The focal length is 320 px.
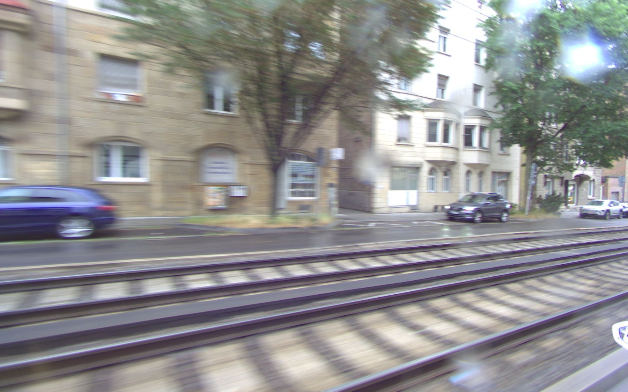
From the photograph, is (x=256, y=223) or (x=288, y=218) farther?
(x=288, y=218)

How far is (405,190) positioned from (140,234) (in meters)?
16.8

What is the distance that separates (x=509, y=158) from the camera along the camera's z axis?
27.9m

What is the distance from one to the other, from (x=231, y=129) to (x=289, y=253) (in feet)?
31.7

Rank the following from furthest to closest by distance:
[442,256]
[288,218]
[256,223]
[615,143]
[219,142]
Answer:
[615,143] → [219,142] → [288,218] → [256,223] → [442,256]

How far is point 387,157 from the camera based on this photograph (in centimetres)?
2075

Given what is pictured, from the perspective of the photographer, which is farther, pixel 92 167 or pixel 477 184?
pixel 477 184

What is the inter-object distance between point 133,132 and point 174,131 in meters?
1.59

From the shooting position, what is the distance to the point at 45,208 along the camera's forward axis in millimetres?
8597

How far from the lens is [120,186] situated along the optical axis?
1349 centimetres

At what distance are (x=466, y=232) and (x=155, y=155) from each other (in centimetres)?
1344

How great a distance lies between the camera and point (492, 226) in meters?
15.0

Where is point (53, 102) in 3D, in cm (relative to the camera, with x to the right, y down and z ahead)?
(-996, -349, 1218)

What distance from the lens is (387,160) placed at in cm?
2078

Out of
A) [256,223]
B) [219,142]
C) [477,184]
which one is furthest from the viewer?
[477,184]

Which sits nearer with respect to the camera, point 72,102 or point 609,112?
point 72,102

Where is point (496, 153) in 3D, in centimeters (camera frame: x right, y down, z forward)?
(1500, -365, 2692)

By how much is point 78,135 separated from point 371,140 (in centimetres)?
1504

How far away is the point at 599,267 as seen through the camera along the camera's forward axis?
753 cm

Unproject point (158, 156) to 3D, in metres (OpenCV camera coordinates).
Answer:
(-6.88, -1.74, 14.01)

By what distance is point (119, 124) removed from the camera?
1328 cm

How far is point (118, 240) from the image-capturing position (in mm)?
9094

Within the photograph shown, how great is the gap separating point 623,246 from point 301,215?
37.7 ft
